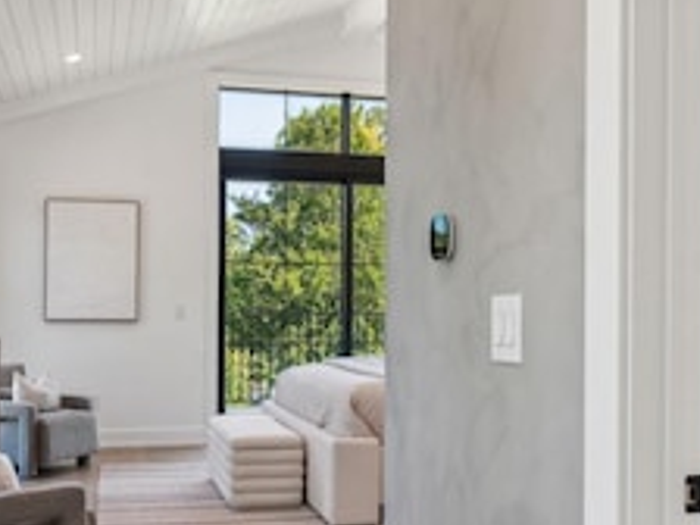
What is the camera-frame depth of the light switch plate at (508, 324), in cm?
165.7
